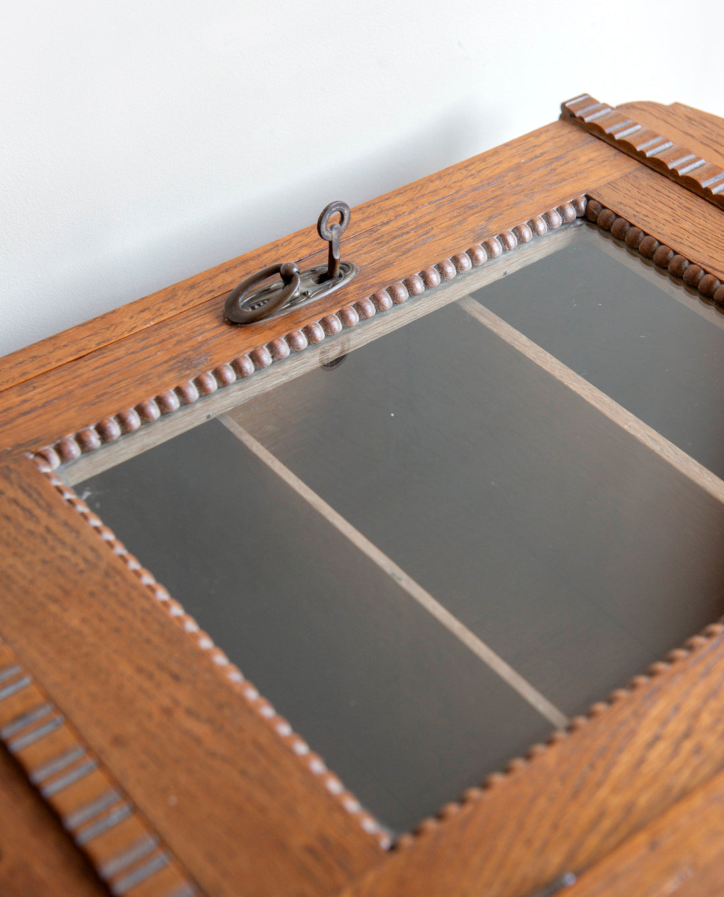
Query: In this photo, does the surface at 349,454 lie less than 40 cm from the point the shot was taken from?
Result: no
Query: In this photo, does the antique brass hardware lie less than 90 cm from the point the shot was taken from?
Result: yes
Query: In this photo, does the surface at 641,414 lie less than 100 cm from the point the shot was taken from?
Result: yes
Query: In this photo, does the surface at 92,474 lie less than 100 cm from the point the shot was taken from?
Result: yes
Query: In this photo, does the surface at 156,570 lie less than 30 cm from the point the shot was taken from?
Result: no
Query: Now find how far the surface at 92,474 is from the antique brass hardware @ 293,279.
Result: 13.7 cm
